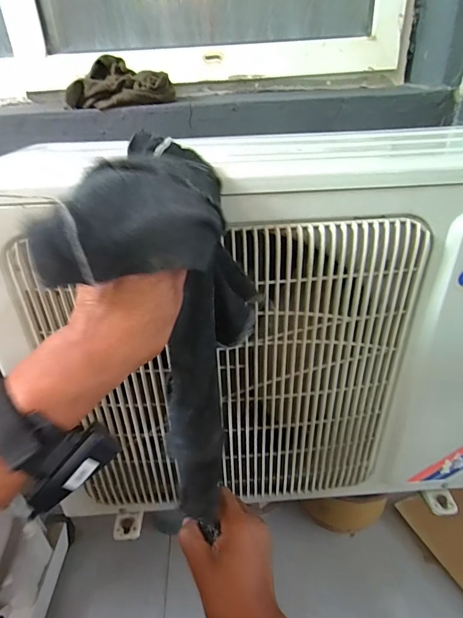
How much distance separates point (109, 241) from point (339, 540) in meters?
1.079

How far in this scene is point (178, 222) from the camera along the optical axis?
0.907 feet

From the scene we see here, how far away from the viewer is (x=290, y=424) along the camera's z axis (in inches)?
19.74

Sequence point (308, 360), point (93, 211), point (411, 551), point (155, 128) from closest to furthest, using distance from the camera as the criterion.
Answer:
point (93, 211), point (308, 360), point (155, 128), point (411, 551)

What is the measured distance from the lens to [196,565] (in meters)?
0.392

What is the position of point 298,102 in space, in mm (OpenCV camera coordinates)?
(121, -371, 678)

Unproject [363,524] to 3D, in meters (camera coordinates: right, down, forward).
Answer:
(0.353, 0.578, 1.013)

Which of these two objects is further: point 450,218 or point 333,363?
point 333,363

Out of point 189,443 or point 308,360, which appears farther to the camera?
point 308,360

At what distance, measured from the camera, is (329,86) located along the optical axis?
0.788m

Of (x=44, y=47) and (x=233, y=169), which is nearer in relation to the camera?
(x=233, y=169)

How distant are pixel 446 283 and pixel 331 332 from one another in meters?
0.133

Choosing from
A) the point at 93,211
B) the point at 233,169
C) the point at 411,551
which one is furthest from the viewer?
the point at 411,551

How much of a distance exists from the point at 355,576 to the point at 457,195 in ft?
3.334

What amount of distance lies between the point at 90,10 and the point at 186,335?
729 mm

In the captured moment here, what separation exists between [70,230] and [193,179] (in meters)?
0.109

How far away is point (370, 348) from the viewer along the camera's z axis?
44.7 centimetres

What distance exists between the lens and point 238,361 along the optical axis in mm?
437

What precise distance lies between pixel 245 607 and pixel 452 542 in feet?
3.274

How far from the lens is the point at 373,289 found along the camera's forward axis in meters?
0.403

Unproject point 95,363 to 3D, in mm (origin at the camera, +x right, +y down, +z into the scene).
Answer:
(-98, 40, 273)

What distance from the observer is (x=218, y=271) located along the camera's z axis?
13.88 inches

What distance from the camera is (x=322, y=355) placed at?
0.442 metres
